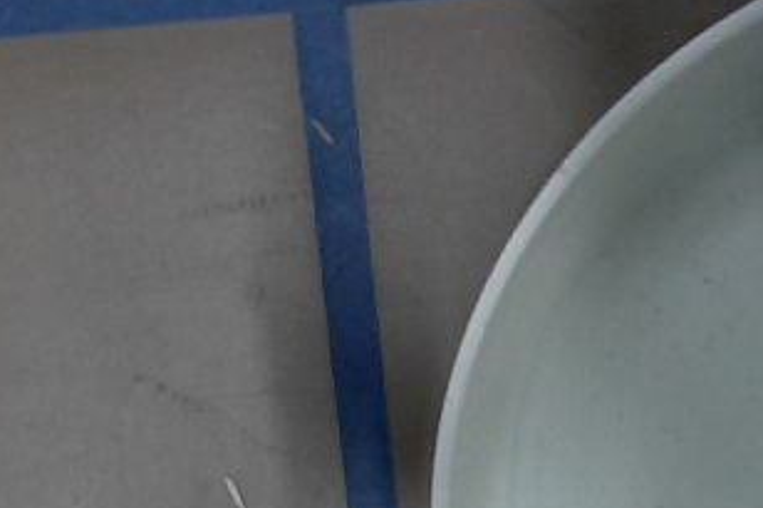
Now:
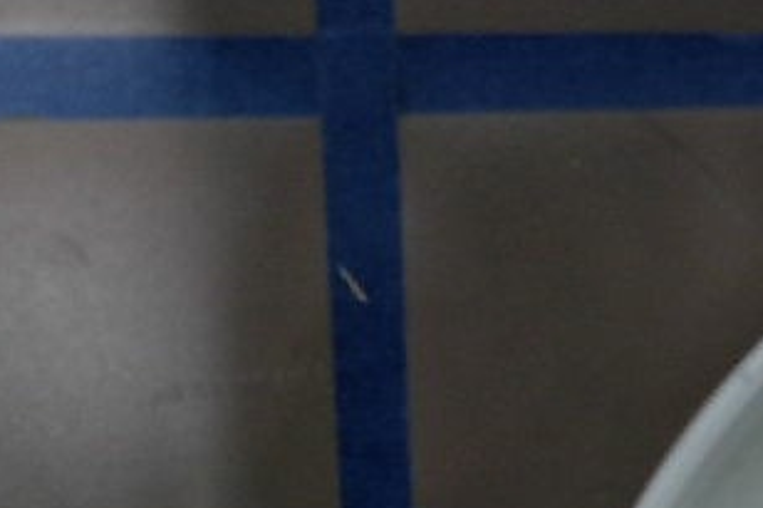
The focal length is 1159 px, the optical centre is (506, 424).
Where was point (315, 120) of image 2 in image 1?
[288, 14]
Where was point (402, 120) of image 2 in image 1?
[350, 10]
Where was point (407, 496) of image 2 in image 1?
[372, 286]
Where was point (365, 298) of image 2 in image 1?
[331, 141]
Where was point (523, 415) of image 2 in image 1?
[451, 223]
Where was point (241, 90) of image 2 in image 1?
out of view
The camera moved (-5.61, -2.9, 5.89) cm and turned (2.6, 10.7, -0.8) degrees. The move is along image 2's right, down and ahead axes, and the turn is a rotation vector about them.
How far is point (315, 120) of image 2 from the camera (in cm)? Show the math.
Match in image 1: (288, 14)
Lens distortion: small
Corrected for the turn = (288, 14) rotated by (-2.6, -10.7, 0.8) degrees = (64, 47)
Disparity in x = 64 - 315 = -251 px
Pixels from centre = 64 - 506 = -442 px
Depth = (focal length * move right - pixels from centre * move ahead) / disparity = (1159 * (-5.61) - (-442) * 5.89) / (-251) = (-6501.99 - (-2603.38)) / (-251) = -3898.61 / (-251) = 15.5 cm
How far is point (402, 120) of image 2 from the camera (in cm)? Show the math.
Match in image 1: (350, 10)
Lens distortion: small
Corrected for the turn = (350, 10) rotated by (-2.6, -10.7, 0.8) degrees = (131, 48)
Disparity in x = 131 - 402 = -271 px
Pixels from centre = 131 - 506 = -375 px
Depth = (focal length * move right - pixels from centre * move ahead) / disparity = (1159 * (-5.61) - (-375) * 5.89) / (-271) = (-6501.99 - (-2208.75)) / (-271) = -4293.24 / (-271) = 15.8 cm
